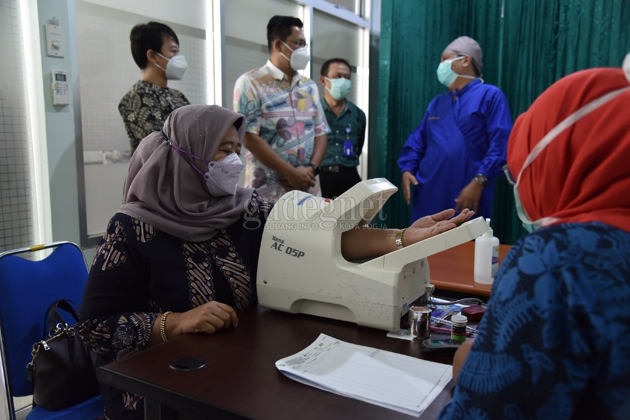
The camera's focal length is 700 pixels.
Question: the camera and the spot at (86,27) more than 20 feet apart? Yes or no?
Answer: No

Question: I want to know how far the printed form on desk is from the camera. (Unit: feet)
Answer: 3.9

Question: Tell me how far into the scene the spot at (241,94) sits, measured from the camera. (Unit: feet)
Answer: 8.2

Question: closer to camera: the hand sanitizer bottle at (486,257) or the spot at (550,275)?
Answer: spot at (550,275)

